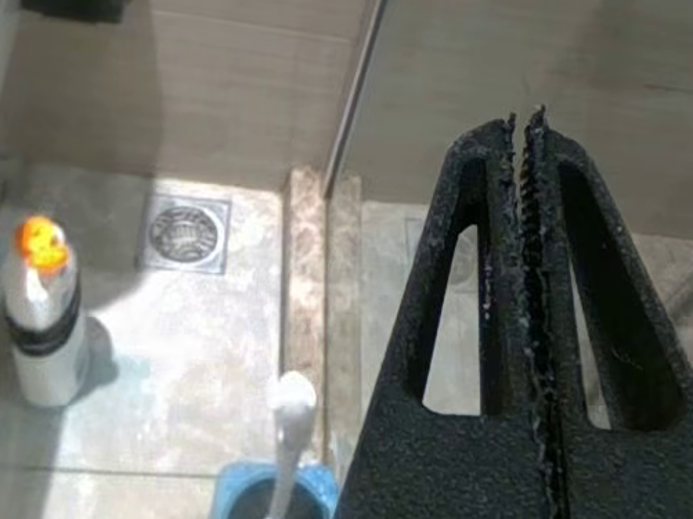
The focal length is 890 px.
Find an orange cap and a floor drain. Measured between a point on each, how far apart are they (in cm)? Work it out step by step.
Orange cap: at (43, 248), depth ≈ 70.9 cm
Floor drain: at (184, 220), depth ≈ 107.3 cm
Difference in the image plane ≈ 2.0 cm
Depth difference = 107.3 − 70.9 = 36.4 cm
Total distance = √(difference in the image plane² + depth difference²) = √(2.0² + 36.4²) = 36.5 cm
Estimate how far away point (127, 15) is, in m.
0.874
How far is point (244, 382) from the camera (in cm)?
97.8
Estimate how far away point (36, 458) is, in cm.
87.1
